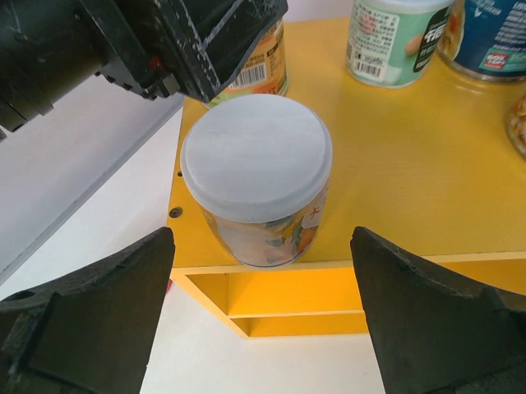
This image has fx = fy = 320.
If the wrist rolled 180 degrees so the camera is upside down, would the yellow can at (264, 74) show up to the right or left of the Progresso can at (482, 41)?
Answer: right
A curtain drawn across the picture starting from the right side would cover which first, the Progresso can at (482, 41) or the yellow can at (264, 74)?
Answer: the Progresso can
